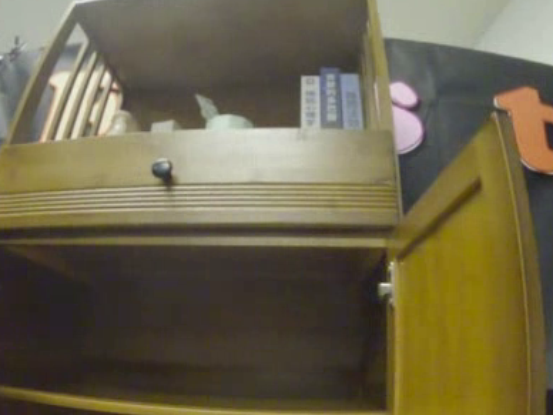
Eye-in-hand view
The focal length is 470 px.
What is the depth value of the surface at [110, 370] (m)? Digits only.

0.795

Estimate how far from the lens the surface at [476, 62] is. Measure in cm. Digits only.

113.3

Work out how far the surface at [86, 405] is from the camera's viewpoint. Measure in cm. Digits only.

48.2

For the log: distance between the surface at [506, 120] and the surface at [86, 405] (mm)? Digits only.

557

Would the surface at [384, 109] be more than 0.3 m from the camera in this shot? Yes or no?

yes

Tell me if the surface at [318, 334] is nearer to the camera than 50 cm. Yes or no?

no

